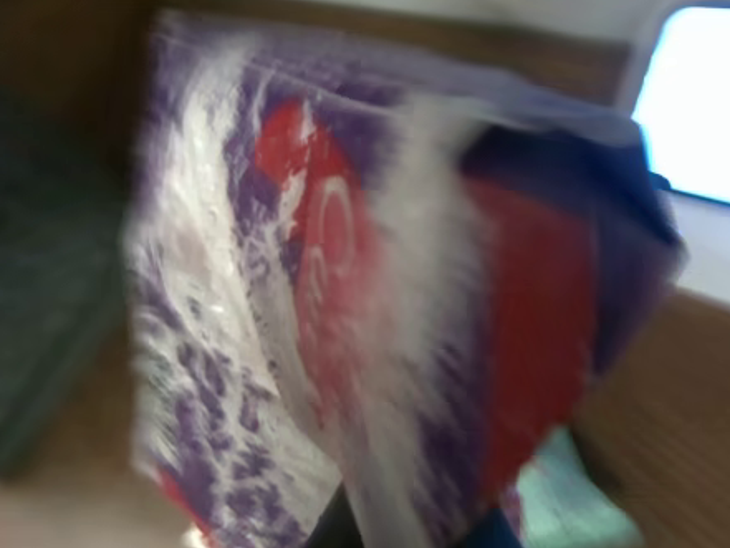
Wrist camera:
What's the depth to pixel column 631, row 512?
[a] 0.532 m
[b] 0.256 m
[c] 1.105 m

b

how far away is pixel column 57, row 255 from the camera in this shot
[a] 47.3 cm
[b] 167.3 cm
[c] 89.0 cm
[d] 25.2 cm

a

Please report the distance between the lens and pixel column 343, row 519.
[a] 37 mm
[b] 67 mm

b

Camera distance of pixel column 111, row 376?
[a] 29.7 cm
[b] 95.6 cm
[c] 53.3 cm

c

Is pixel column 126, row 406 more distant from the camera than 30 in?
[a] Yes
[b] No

b

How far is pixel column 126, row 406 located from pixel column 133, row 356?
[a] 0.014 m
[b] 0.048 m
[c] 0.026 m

b

